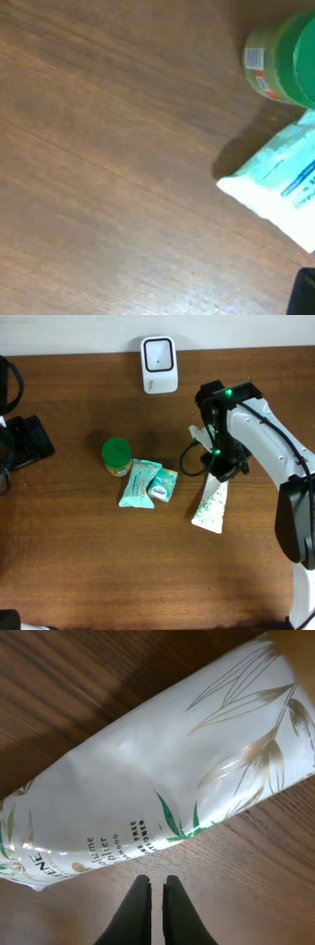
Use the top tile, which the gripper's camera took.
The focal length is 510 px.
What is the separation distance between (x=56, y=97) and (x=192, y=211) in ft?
0.463

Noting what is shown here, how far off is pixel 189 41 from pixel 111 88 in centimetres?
6.9

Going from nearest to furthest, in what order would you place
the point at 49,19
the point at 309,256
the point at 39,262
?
the point at 49,19
the point at 39,262
the point at 309,256

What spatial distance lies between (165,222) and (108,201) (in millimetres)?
49

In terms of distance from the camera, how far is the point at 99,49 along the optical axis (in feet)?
1.254

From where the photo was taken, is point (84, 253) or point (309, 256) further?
point (309, 256)

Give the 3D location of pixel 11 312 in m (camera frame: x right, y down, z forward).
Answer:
(-0.119, 0.128, 0.408)

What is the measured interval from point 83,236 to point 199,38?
0.179 metres

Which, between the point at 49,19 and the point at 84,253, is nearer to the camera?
the point at 49,19

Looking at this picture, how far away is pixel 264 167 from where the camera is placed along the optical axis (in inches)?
16.06

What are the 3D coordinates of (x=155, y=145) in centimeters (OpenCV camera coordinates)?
(-0.4, -0.9, 40.6)

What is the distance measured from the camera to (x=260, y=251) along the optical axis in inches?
17.39

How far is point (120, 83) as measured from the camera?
391 millimetres

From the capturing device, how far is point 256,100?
416 millimetres

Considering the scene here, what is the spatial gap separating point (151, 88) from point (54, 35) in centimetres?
8.6

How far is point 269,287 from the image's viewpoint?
44.9 cm

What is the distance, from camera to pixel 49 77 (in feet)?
1.239

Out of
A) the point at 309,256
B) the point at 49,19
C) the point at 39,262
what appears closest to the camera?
the point at 49,19

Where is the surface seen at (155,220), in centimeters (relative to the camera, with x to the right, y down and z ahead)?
(-0.4, 5.0, 41.8)

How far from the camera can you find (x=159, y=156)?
40.9cm

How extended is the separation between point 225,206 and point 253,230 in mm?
30

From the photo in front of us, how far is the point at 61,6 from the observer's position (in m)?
0.370
